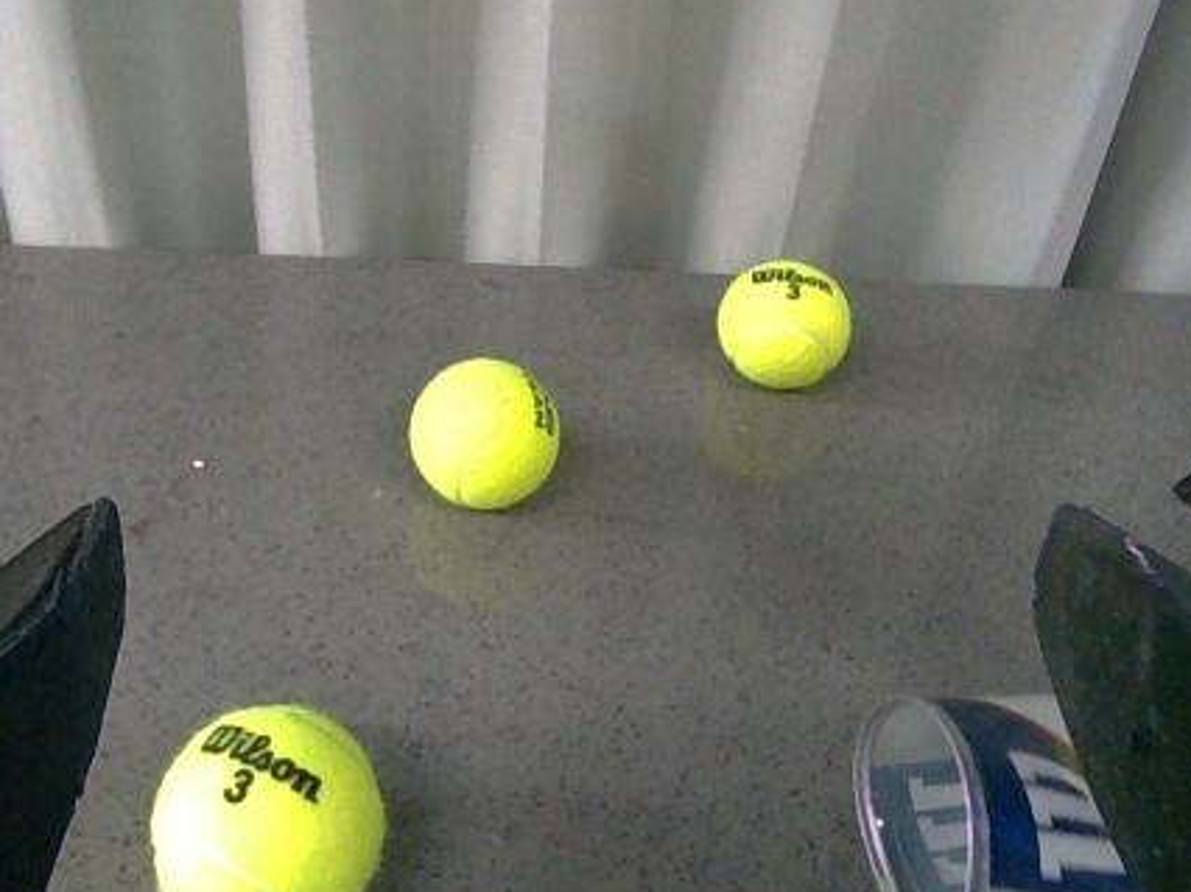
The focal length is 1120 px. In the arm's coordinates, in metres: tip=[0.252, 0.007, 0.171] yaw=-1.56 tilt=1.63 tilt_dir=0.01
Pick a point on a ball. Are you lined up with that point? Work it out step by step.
Ball: at (266, 809)
Spot straight below the gripper: below the picture
Offset right in the picture: about -0.058 m
Offset up in the picture: about 0.133 m
Picture right, in the arm's axes = (cos(yaw), sin(yaw)) = (cos(-1.56), sin(-1.56)) = (0.011, -1.000)
Picture up, in the arm's axes = (-sin(yaw), cos(yaw)) = (1.000, 0.011)
Move = offset right * picture right + offset up * picture up = -0.058 * (0.011, -1.000) + 0.133 * (1.000, 0.011) = (0.132, 0.059) m
Target = tip + move = (0.252, 0.007) + (0.132, 0.059) = (0.384, 0.066) m
Length of the move = sqrt(0.132^2 + 0.059^2) = 0.145 m
Lined up (within 0.02 m)? 0.145 >= 0.02, so no
